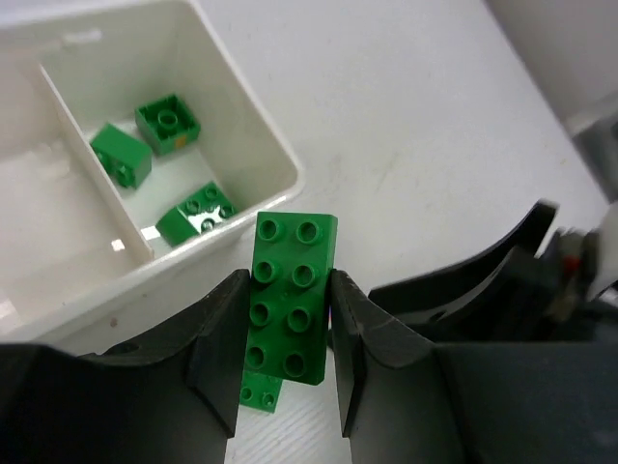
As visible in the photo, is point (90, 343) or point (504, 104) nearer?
point (90, 343)

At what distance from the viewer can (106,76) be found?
0.23 m

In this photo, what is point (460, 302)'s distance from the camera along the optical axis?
0.511ft

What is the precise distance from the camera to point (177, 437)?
0.07 metres

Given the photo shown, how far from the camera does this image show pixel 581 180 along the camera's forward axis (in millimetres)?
482

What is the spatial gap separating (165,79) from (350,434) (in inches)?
10.16

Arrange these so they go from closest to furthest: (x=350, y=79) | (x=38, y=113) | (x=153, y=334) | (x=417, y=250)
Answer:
1. (x=153, y=334)
2. (x=38, y=113)
3. (x=417, y=250)
4. (x=350, y=79)

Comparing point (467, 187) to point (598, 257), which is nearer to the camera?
point (598, 257)

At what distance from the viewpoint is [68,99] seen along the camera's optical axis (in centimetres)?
23.0

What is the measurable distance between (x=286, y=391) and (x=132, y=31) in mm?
250

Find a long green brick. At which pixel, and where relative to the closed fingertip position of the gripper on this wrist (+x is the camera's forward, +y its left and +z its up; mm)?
(294, 276), offset (-13, 0, 2)

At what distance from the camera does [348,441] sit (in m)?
0.27

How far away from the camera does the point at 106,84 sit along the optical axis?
9.39 inches

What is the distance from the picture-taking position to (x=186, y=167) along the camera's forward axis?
0.28m

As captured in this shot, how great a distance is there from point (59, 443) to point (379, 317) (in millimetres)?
70

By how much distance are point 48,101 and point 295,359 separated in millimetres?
214

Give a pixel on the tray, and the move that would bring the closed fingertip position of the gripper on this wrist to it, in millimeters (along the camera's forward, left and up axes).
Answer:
(278,159), offset (73, 13, 62)

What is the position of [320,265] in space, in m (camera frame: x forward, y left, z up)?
(0.138, -0.003, -0.010)

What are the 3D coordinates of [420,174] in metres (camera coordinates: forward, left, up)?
(0.378, -0.109, 0.063)
